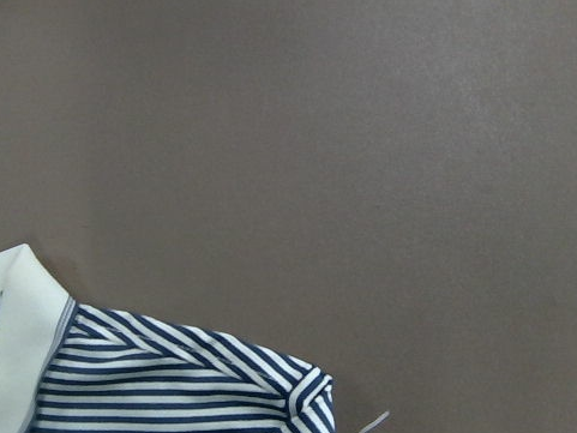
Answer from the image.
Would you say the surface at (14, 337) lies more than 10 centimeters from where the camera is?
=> yes
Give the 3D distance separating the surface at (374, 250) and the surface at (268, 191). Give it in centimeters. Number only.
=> 5.8
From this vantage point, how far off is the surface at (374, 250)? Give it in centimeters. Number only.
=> 25.4
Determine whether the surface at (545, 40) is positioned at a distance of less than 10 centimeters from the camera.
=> no
